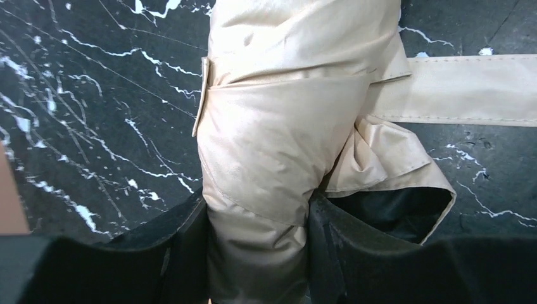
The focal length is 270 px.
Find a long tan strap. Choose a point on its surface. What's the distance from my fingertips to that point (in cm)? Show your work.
Where the fingertips would meet: pixel (259, 187), depth: about 14.9 cm
Long tan strap: pixel (474, 90), depth: about 11.7 cm
Forward = object depth - fingertip depth = 11.7 - 14.9 = -3.2 cm
Right of the fingertips: about 9.4 cm
Down from the fingertips: about -4.6 cm
Distance = sqrt(forward^2 + right^2 + down^2) = sqrt((-3.2)^2 + 9.4^2 + (-4.6)^2) = 10.9 cm
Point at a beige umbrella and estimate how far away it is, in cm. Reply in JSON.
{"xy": [310, 83], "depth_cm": 9.2}
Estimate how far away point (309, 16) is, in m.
0.086
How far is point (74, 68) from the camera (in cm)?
21.6
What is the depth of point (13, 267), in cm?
3.1
